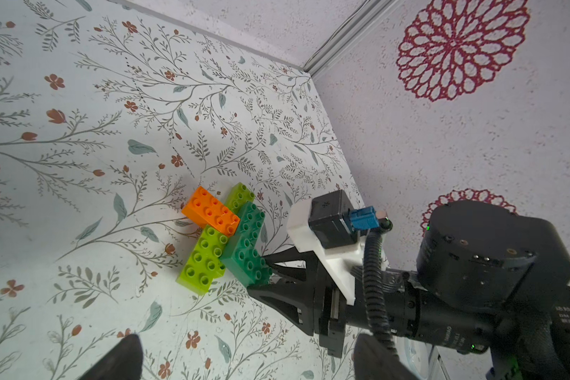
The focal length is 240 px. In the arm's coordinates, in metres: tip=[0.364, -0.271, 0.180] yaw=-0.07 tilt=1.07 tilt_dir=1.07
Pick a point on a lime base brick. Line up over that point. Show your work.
Lime base brick: pixel (205, 268)
Going straight down, the gripper lands at: (135, 338)
Gap right in the picture ≈ 0.052 m
Gap up in the picture ≈ 0.064 m
Picture right, in the arm's axes = (cos(yaw), sin(yaw)) = (cos(-0.07), sin(-0.07)) = (0.998, -0.070)
Picture up, in the arm's axes = (-sin(yaw), cos(yaw)) = (0.070, 0.998)
Move = gap right * picture right + gap up * picture up = 0.052 * (0.998, -0.070) + 0.064 * (0.070, 0.998) = (0.056, 0.060) m
New position = tip + move = (0.364, -0.271) + (0.056, 0.060) = (0.420, -0.211) m
Length of the move = sqrt(0.056^2 + 0.060^2) = 0.082 m
Lined up before moving (within 0.02 m)? 0.082 >= 0.02, so no
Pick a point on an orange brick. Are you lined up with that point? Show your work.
Orange brick: pixel (205, 210)
Going straight down, the gripper lands at: (135, 338)
Gap right in the picture ≈ 0.044 m
Gap up in the picture ≈ 0.125 m
Picture right, in the arm's axes = (cos(yaw), sin(yaw)) = (cos(-0.07), sin(-0.07)) = (0.998, -0.070)
Picture up, in the arm's axes = (-sin(yaw), cos(yaw)) = (0.070, 0.998)
Move = gap right * picture right + gap up * picture up = 0.044 * (0.998, -0.070) + 0.125 * (0.070, 0.998) = (0.053, 0.122) m
New position = tip + move = (0.364, -0.271) + (0.053, 0.122) = (0.417, -0.149) m
Length of the move = sqrt(0.053^2 + 0.122^2) = 0.133 m
Lined up (within 0.02 m)? 0.133 >= 0.02, so no
